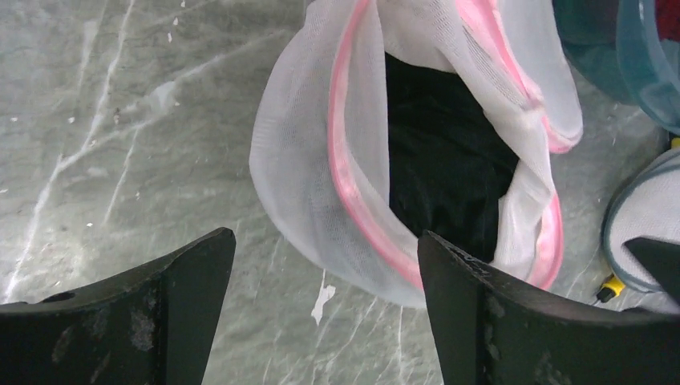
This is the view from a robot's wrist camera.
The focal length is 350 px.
does the laundry bag at (487,40) fall within 7 inches of gripper tips
Answer: yes
